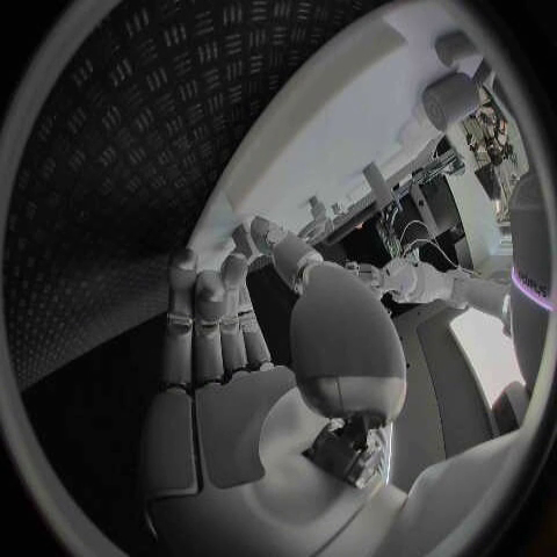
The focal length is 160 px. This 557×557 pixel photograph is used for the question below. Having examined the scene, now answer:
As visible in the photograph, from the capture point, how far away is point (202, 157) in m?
0.061

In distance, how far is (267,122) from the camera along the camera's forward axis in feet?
0.183

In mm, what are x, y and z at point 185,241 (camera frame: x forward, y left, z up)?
(106, 66, 22)

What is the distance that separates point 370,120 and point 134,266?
16.8cm

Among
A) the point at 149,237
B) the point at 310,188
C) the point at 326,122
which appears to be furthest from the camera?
the point at 310,188

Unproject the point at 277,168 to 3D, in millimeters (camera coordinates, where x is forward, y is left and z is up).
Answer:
(67, -2, 42)

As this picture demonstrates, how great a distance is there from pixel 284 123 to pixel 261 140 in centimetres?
1.2

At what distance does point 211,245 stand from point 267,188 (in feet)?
0.223

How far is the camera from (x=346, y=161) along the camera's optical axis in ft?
0.317

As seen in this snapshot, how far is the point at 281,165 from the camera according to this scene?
0.218 feet

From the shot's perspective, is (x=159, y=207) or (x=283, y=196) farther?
(x=283, y=196)

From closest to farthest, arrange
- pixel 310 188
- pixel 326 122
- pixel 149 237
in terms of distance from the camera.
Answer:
pixel 326 122, pixel 149 237, pixel 310 188

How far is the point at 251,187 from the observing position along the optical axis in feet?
0.234

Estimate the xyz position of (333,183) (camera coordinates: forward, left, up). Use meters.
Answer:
(0.127, -0.054, 0.069)

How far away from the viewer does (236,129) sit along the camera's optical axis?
5.8cm

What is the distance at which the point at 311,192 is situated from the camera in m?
0.116

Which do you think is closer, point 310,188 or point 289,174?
point 289,174

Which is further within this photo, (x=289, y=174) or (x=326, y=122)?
(x=289, y=174)

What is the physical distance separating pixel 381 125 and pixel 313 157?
0.057 m

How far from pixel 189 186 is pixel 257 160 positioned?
37 millimetres

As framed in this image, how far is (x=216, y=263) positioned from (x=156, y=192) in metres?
0.111

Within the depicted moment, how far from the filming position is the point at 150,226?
0.071 metres

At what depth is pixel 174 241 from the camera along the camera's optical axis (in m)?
0.097
